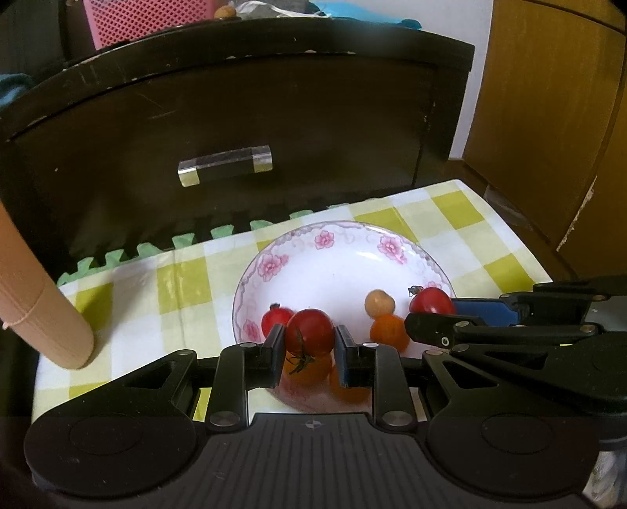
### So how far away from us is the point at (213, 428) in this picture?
5.7 centimeters

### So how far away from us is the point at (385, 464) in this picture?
4.6 centimeters

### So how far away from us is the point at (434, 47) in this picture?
22.2 centimeters

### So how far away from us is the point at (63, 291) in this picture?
25.7 centimeters

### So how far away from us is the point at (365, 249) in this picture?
28.5 centimeters

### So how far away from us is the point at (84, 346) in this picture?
20.2 centimeters

